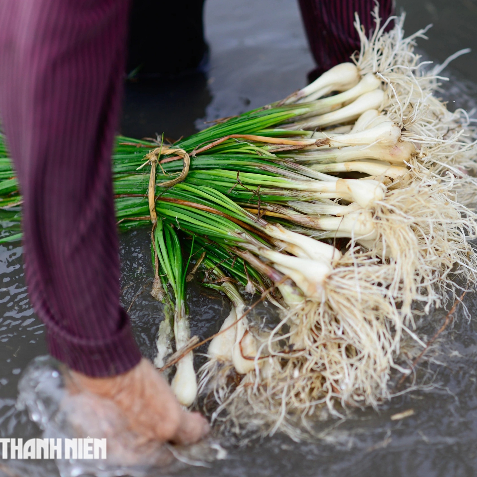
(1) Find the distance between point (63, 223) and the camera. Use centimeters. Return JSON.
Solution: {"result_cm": 44.2}
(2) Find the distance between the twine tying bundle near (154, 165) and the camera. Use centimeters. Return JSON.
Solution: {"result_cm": 64.3}
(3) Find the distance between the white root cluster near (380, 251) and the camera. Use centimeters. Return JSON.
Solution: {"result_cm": 60.4}
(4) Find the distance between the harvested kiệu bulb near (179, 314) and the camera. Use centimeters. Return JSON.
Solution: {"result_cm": 60.8}
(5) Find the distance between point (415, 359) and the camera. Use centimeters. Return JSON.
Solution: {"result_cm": 59.7}
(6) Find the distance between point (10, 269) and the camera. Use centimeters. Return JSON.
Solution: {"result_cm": 67.0}
